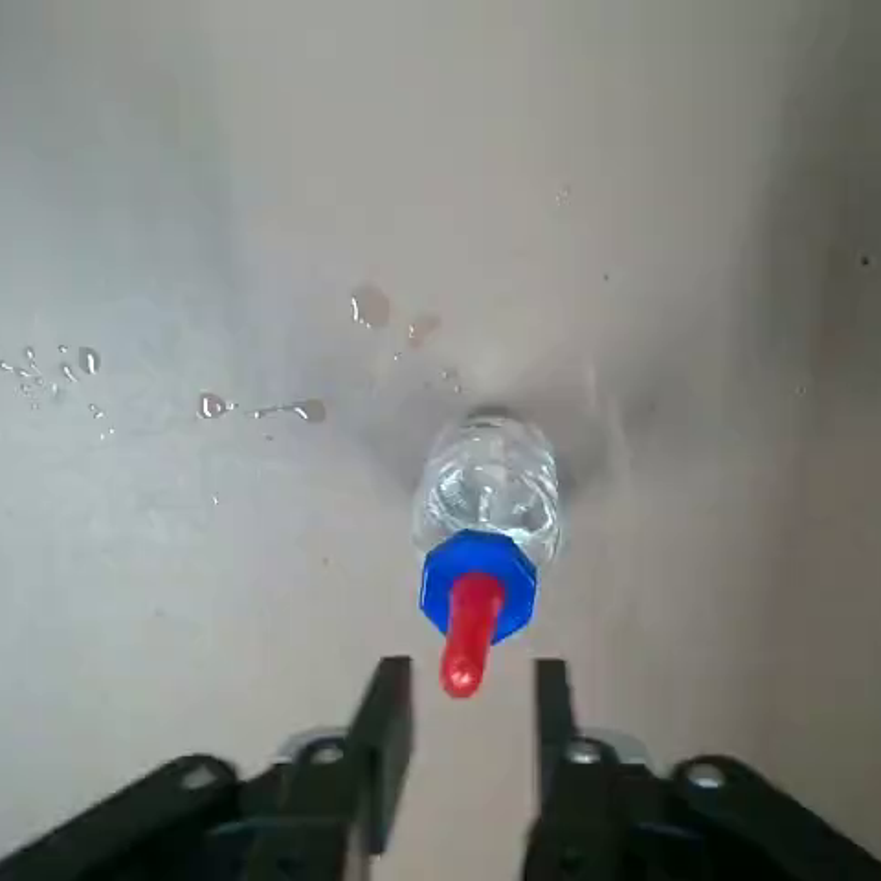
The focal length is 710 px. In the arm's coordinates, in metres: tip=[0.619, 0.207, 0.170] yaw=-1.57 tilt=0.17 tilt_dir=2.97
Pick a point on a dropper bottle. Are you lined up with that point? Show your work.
Dropper bottle: pixel (485, 505)
Going straight down, the gripper lands at: (486, 615)
Error right in the picture ≈ -0.004 m
Error up in the picture ≈ 0.012 m
Picture right, in the arm's axes = (cos(yaw), sin(yaw)) = (cos(-1.57), sin(-1.57)) = (0.001, -1.000)
Picture up, in the arm's axes = (-sin(yaw), cos(yaw)) = (1.000, 0.001)
Move = error right · picture right + error up · picture up = -0.004 · (0.001, -1.000) + 0.012 · (1.000, 0.001) = (0.012, 0.004) m
New position = tip + move = (0.619, 0.207) + (0.012, 0.004) = (0.631, 0.211) m
Distance to move = √(0.012² + 0.004²) = 0.013 m
Lined up (within 0.02 m)? 0.013 < 0.02, so yes
